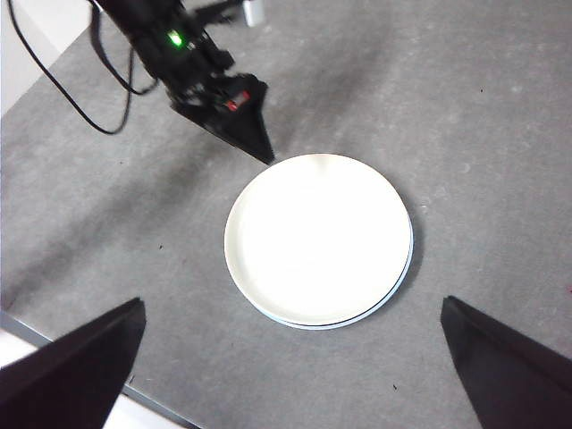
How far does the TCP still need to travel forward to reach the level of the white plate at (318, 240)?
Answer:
0.317 m ahead.
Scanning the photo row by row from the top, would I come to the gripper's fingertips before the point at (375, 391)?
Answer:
Yes.
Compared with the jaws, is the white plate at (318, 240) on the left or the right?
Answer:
Going by the photo, right.
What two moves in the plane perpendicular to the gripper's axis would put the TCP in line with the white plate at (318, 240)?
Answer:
Move the gripper 0.029 m right and 0.126 m down.
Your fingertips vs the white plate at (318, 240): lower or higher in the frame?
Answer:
The fingertips are lower in the frame.
